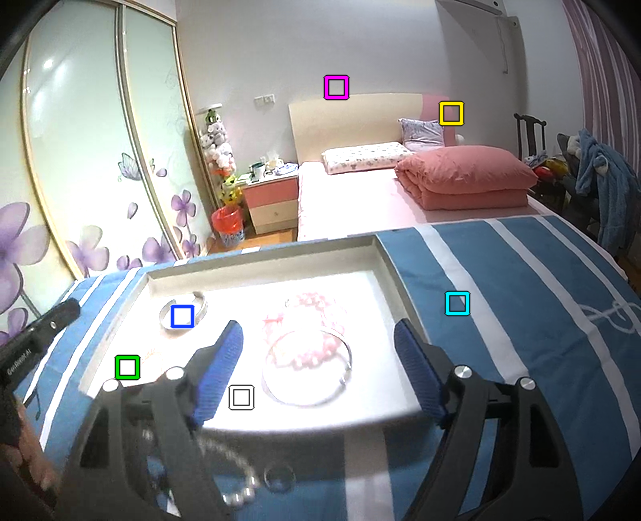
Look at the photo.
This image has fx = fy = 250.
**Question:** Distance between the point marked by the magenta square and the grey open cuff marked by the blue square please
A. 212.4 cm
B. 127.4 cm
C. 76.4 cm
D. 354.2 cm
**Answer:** A

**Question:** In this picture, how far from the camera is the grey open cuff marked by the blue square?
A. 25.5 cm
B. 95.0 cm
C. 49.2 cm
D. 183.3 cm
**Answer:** A

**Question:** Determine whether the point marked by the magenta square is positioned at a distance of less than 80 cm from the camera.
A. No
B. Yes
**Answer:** A

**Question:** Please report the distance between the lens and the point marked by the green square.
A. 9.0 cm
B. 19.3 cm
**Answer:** B

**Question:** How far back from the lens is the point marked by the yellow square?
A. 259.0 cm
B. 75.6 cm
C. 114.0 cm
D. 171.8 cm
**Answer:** D

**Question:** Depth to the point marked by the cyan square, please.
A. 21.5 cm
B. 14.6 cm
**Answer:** A

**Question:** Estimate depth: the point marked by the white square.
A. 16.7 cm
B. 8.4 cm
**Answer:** A

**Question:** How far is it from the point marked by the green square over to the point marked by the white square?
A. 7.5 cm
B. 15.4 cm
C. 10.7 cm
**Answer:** B

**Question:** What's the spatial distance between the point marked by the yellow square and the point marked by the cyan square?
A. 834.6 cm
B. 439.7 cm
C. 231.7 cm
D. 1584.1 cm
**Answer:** C

